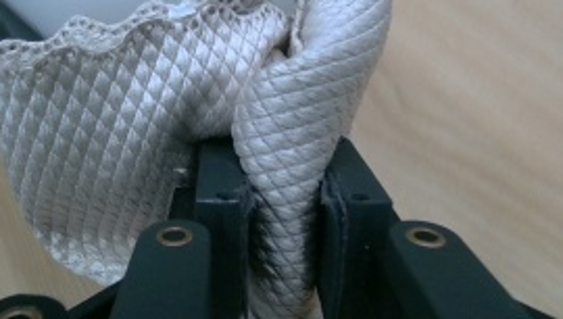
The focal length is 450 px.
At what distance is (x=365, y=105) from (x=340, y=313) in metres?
0.151

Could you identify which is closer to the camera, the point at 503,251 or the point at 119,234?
the point at 119,234

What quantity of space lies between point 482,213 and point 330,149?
0.126 m

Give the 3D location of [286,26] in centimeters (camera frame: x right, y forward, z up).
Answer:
(0.1, 8.4, 2.5)

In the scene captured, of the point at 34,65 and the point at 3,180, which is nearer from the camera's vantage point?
the point at 34,65

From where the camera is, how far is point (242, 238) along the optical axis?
0.077m

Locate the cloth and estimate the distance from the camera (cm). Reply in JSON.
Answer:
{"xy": [136, 117], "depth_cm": 8.0}

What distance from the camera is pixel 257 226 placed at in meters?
0.084

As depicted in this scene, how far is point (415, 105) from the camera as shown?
0.719 feet

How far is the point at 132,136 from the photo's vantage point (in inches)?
3.21

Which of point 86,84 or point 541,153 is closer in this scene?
point 86,84

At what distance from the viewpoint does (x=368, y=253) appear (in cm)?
7.7

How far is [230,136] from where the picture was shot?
0.303 feet

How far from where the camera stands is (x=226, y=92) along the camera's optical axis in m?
0.082

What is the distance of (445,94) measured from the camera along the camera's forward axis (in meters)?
0.223

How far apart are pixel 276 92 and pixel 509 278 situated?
138 mm

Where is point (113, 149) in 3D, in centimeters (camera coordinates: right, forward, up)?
(-3.1, 8.2, 0.2)

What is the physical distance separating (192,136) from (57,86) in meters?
0.027
